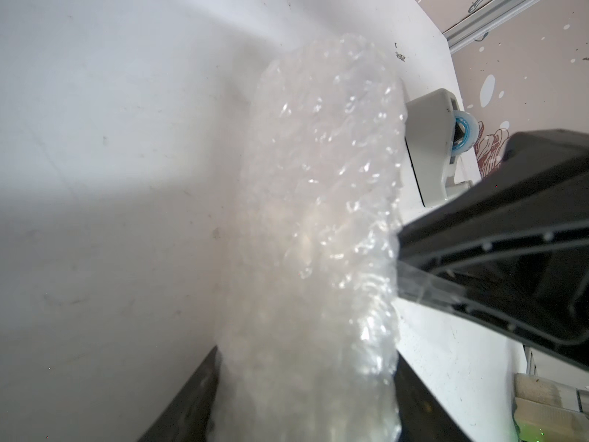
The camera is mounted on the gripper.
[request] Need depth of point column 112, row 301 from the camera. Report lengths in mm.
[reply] About 84 mm.
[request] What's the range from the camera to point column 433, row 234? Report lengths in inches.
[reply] About 3.5 in.
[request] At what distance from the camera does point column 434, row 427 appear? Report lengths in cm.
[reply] About 6.1 cm.
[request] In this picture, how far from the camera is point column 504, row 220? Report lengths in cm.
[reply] About 7.7 cm.
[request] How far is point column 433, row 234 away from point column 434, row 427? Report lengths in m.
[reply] About 0.053 m.
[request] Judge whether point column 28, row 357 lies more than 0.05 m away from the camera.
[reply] Yes.
